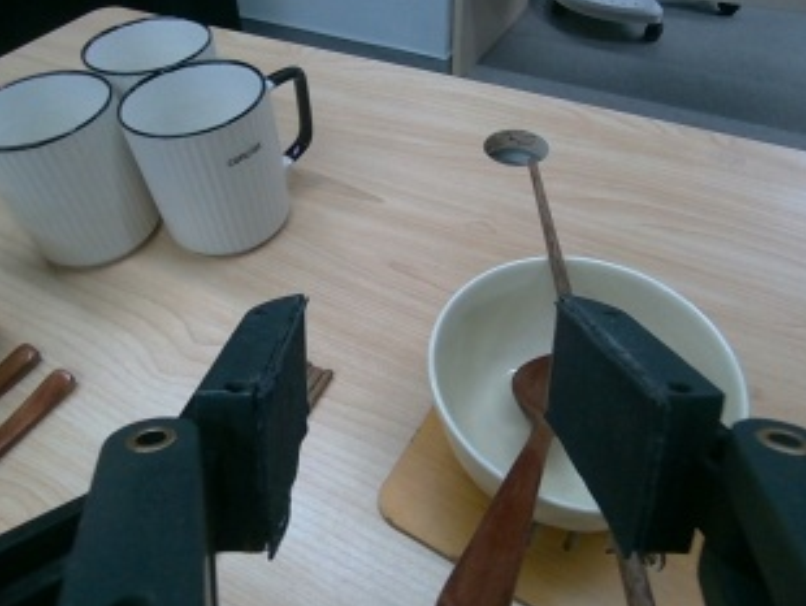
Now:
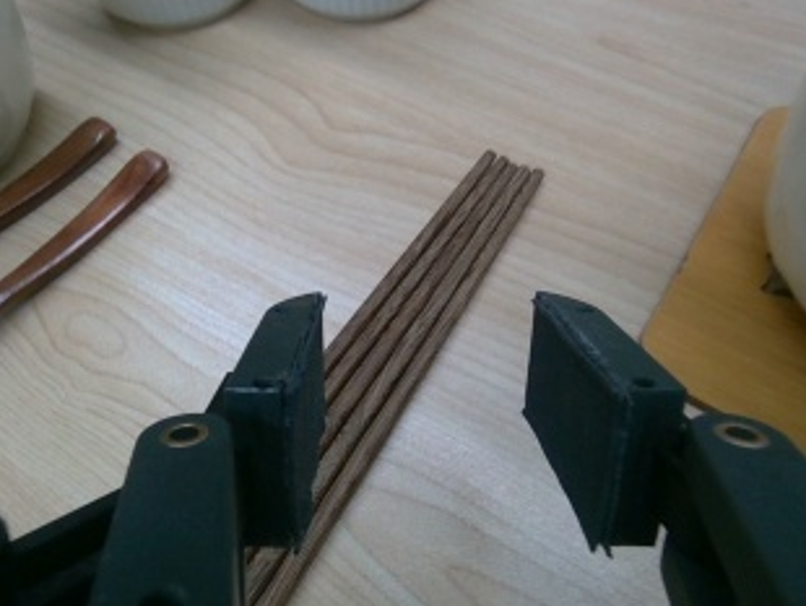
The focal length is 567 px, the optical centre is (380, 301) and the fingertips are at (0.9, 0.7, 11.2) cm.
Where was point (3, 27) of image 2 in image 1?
out of view
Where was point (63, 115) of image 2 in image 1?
[4, 340]
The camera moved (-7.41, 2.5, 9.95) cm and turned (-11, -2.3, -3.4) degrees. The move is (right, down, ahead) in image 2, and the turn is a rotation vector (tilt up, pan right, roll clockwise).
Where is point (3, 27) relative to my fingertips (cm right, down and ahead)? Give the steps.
In image 1: out of view, so can't triangulate
Estimated depth ≈ 19.5 cm
Right of the camera ≈ -13.1 cm
Down from the camera ≈ -9.5 cm
From the fingertips = (right, down, depth) − fingertips = (-13.1, -9.5, 19.5) − (0.9, 0.7, 11.2) = (-14.0, -10.2, 8.3) cm
Is that point where the fingertips would close? no
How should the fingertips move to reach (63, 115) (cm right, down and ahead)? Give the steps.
In image 1: (4, 340)
Lens distortion: small
With the camera's turn undone = (4, 340) rotated by (11, 2.3, 3.4) degrees = (34, 210)
Shift in y = 210 − 115 = 95 px
Pixels from centre = 210 − 301 = -91 px
Depth = (focal length × move down − pixels from centre × move ahead) / shift = (567 × 2.5 − (-91) × 9.95) / 95 = (1417.5 − (-905.45)) / 95 = 2322.95 / 95 = 24.5 cm
Right of the camera ≈ -13.9 cm
Down from the camera ≈ -8.1 cm
From the fingertips = (right, down, depth) − fingertips = (-13.9, -8.1, 24.5) − (0.9, 0.7, 11.2) = (-14.8, -8.8, 13.3) cm
Is that point where the fingertips would close? no
